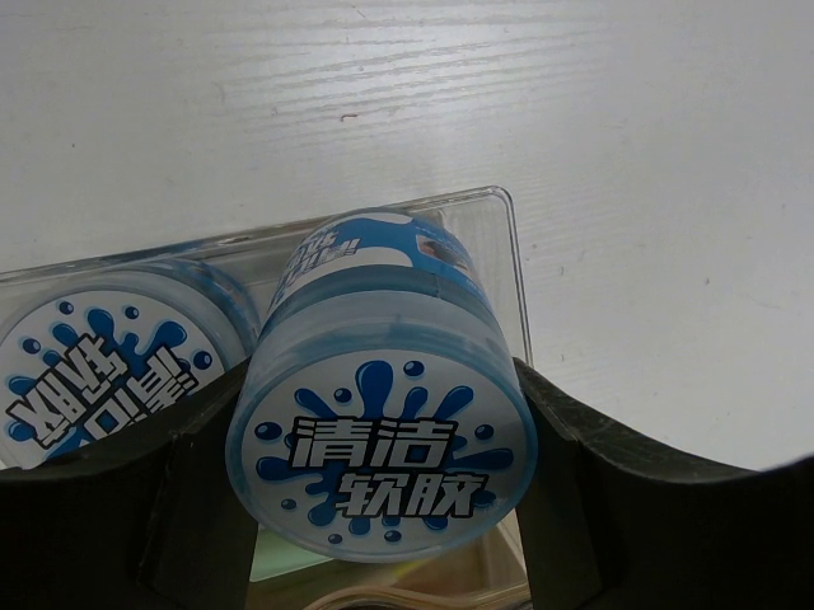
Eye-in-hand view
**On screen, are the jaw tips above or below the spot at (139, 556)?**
above

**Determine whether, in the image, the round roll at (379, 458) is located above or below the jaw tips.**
below

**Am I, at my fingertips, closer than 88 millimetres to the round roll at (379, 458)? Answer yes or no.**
yes

